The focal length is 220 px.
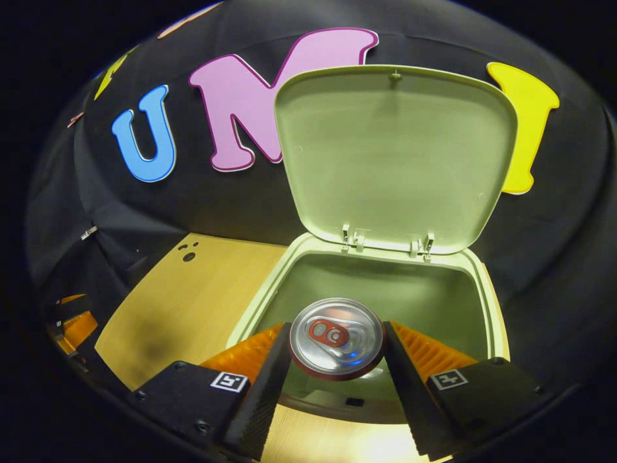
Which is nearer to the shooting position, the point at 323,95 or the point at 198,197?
the point at 323,95

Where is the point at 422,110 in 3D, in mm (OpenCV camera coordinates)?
(76, -99, 109)

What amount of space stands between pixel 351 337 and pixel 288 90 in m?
0.206

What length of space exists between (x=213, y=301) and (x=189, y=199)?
32.9cm

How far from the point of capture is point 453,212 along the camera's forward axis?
0.508 ft

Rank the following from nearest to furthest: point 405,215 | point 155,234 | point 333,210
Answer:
point 405,215 < point 333,210 < point 155,234

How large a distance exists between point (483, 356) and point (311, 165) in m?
0.229

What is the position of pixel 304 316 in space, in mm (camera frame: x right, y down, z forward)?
(-4, 65, 133)

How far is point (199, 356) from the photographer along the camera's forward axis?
0.341m

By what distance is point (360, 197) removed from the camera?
18.5 cm

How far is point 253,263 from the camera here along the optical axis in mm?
595

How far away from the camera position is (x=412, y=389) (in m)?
0.059

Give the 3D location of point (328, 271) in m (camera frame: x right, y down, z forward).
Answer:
(0.026, 0.058, 0.268)

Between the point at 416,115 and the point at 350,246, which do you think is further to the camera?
the point at 350,246

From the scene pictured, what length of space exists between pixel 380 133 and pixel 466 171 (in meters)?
0.077

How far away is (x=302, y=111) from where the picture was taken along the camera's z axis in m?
0.142

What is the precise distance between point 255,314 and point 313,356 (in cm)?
6.3

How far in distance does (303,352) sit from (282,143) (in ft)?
0.596

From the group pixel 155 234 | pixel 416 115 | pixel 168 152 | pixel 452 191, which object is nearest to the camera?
pixel 416 115

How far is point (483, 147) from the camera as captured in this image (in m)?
0.105

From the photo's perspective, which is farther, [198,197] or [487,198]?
[198,197]

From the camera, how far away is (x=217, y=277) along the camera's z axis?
55.9cm

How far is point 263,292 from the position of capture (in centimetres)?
17.0
